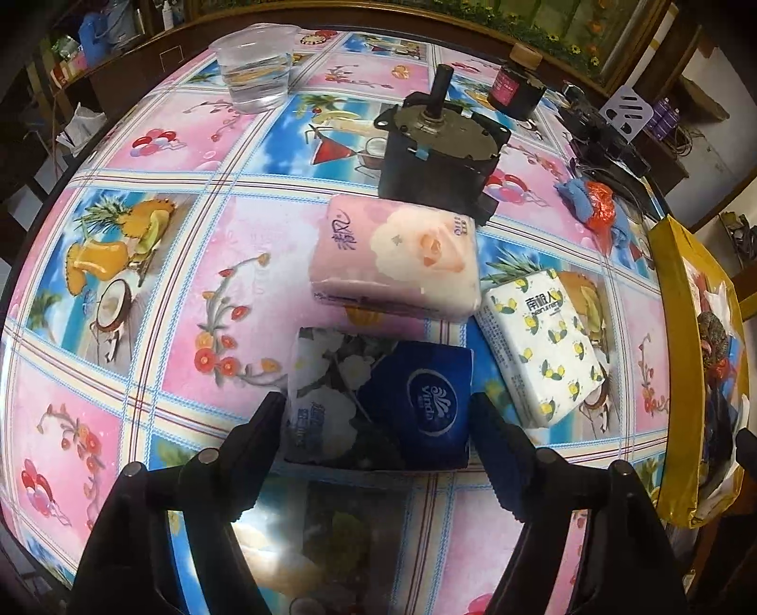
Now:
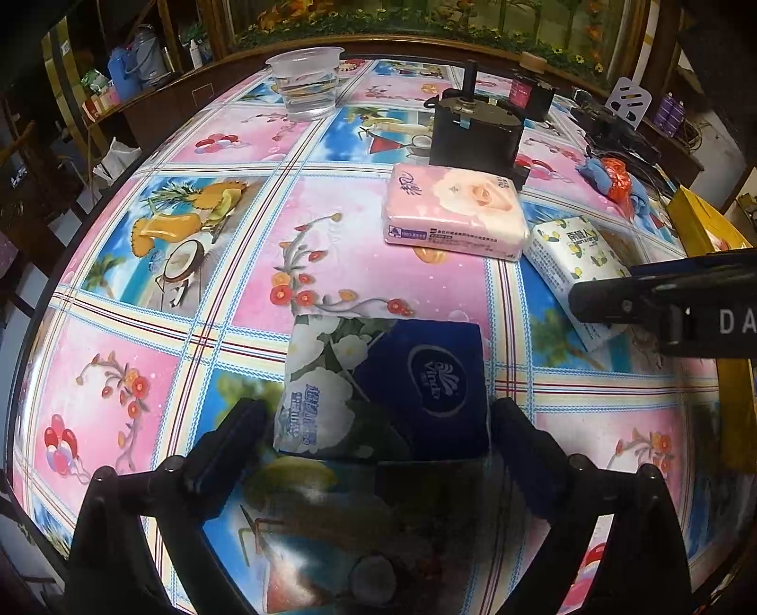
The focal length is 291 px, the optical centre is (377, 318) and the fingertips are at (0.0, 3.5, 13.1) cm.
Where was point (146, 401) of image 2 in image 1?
[101, 459]
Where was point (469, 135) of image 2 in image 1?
[426, 166]
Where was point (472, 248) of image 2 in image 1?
[412, 312]
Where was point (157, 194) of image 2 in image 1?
[90, 212]
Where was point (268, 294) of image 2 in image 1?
[193, 358]
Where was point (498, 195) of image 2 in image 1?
[450, 248]
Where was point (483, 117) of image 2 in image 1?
[446, 146]
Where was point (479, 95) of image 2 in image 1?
[452, 99]
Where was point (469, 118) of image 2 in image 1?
[428, 148]
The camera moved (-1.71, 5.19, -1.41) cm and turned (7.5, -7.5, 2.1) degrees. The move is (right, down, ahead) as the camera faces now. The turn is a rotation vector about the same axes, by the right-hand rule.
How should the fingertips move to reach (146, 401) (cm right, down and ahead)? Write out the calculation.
Same point in image 1: (101, 459)
Lens distortion: too large to triangulate
Depth by eye ≈ 11.2 cm
Right of the camera ≈ -12.0 cm
Down from the camera ≈ 4.4 cm
Offset = (right, down, depth) − fingertips = (-12.0, 4.4, 11.2) − (0.0, 3.5, 13.1) = (-12.0, 0.9, -1.9) cm
Is that point where the fingertips would close? no
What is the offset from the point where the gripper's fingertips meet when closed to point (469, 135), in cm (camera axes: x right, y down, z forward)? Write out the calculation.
Same point in image 1: (426, 166)
Lens distortion: too large to triangulate
Depth by eye ≈ 14.0 cm
Right of the camera ≈ 5.4 cm
Down from the camera ≈ -10.8 cm
Offset = (right, down, depth) − fingertips = (5.4, -10.8, 14.0) − (0.0, 3.5, 13.1) = (5.4, -14.3, 0.9) cm
Is that point where the fingertips would close? no
